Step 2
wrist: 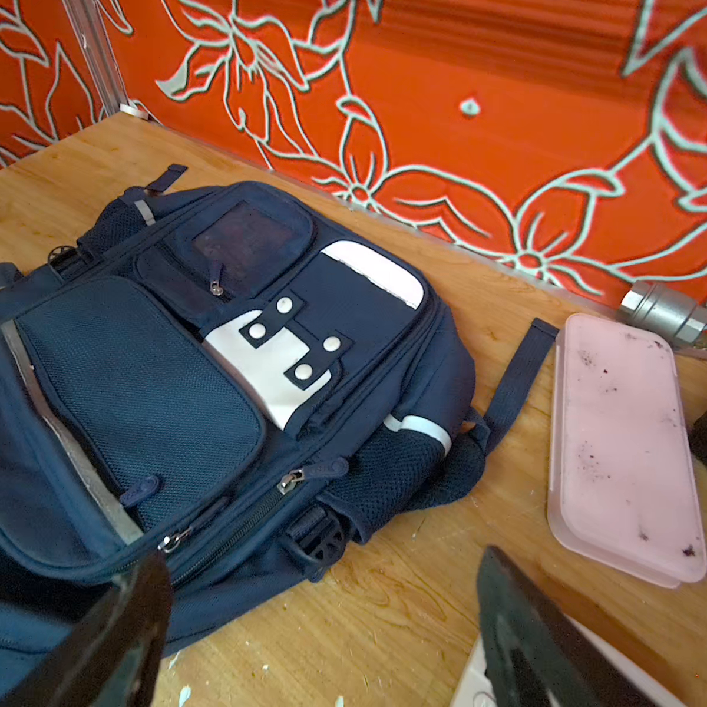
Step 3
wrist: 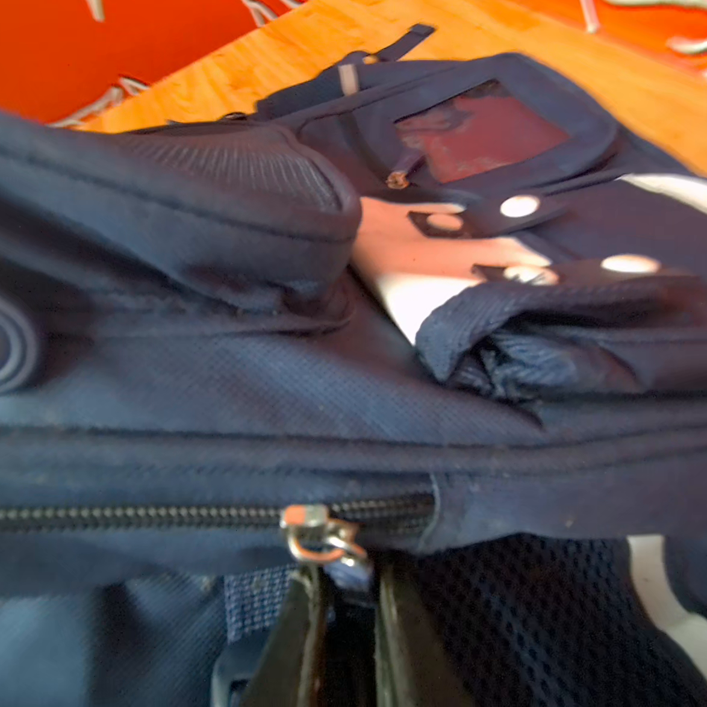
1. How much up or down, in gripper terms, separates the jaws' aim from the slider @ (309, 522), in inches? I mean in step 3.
Up by 1.2 inches
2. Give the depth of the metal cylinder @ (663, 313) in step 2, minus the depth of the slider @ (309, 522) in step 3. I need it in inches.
11.7 inches
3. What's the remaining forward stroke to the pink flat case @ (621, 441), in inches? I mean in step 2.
6.7 inches
